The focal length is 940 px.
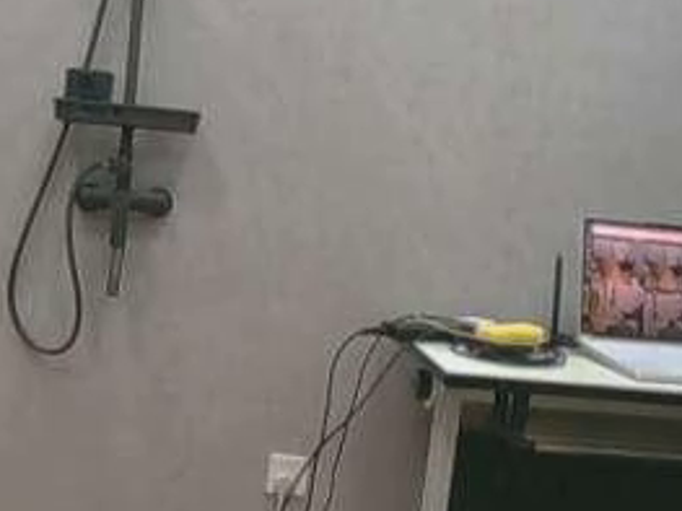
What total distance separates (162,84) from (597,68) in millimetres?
828

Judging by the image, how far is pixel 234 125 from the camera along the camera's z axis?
178.8 centimetres

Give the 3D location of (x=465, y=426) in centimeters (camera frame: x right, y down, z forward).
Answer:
(22.3, 31.2, 172.9)

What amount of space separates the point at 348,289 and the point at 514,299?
0.329 meters

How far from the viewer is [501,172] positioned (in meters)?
1.873

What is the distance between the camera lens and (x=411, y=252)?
1862 millimetres

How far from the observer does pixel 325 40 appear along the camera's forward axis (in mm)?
1799

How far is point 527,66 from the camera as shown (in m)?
1.861

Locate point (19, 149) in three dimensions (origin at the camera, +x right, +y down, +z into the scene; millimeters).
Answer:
(-606, -202, 1728)

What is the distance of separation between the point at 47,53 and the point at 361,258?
2.323 ft

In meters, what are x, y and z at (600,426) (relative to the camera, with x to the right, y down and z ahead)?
(0.410, 0.275, 1.542)

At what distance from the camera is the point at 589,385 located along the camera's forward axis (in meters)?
1.489

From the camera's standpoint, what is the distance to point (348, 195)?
183.3 centimetres

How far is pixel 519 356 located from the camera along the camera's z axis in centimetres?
159.3

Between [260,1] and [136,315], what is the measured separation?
25.04 inches

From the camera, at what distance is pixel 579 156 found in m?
1.894

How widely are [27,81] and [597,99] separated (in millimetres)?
1082

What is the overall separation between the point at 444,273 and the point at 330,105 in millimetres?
395
